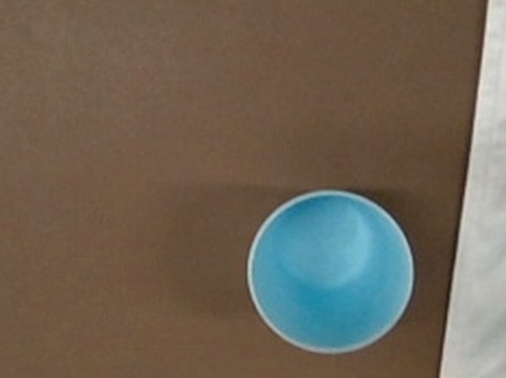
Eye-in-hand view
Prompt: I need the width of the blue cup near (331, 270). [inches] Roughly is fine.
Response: 3 in

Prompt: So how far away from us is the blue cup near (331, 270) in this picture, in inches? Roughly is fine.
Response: 19 in

